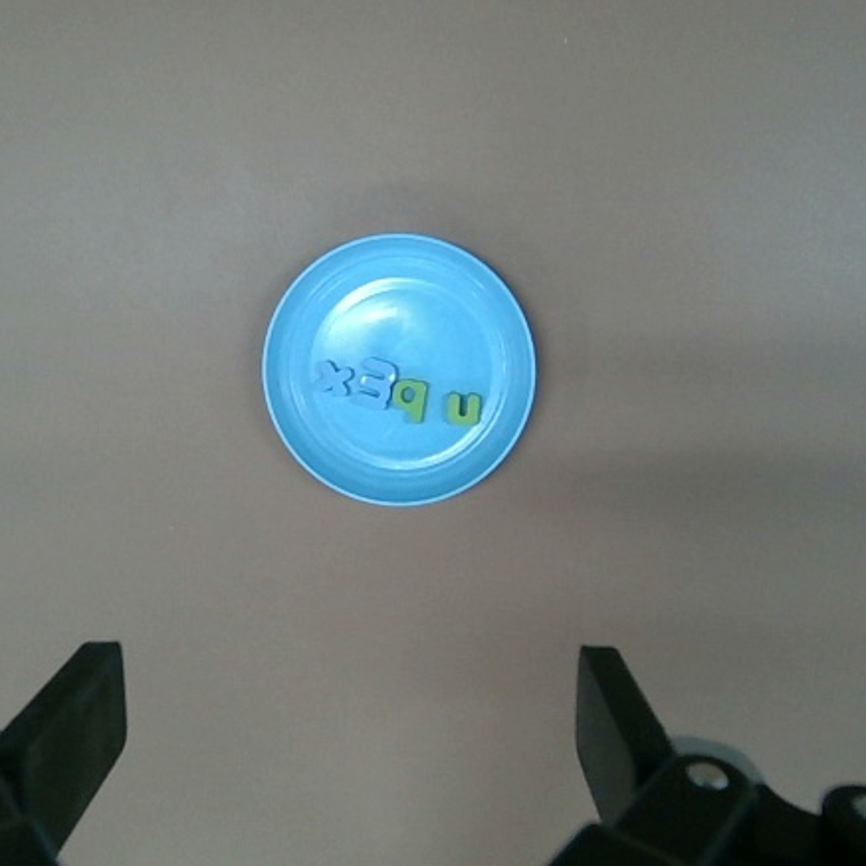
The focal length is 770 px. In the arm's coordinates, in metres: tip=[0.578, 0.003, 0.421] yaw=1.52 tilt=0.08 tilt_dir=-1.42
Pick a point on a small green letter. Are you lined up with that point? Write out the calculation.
Small green letter: at (407, 391)
Going straight down, the gripper lands at: (430, 422)
Error right in the picture ≈ -0.016 m
Error up in the picture ≈ 0.024 m
Picture right, in the arm's axes = (cos(yaw), sin(yaw)) = (cos(1.52), sin(1.52)) = (0.051, 0.999)
Picture up, in the arm's axes = (-sin(yaw), cos(yaw)) = (-0.999, 0.051)
Move = error right * picture right + error up * picture up = -0.016 * (0.051, 0.999) + 0.024 * (-0.999, 0.051) = (-0.025, -0.015) m
New position = tip + move = (0.578, 0.003) + (-0.025, -0.015) = (0.553, -0.012) m
Distance to move = sqrt((-0.025)^2 + (-0.015)^2) = 0.029 m
Lined up (within 0.02 m)? 0.029 >= 0.02, so no
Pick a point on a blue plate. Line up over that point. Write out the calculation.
Blue plate: at (399, 345)
Going straight down, the gripper lands at: (430, 422)
Error right in the picture ≈ -0.022 m
Error up in the picture ≈ 0.058 m
Picture right, in the arm's axes = (cos(yaw), sin(yaw)) = (cos(1.52), sin(1.52)) = (0.051, 0.999)
Picture up, in the arm's axes = (-sin(yaw), cos(yaw)) = (-0.999, 0.051)
Move = error right * picture right + error up * picture up = -0.022 * (0.051, 0.999) + 0.058 * (-0.999, 0.051) = (-0.059, -0.019) m
New position = tip + move = (0.578, 0.003) + (-0.059, -0.019) = (0.519, -0.016) m
Distance to move = sqrt((-0.059)^2 + (-0.019)^2) = 0.062 m
Lined up before the move (within 0.02 m)? 0.062 >= 0.02, so no
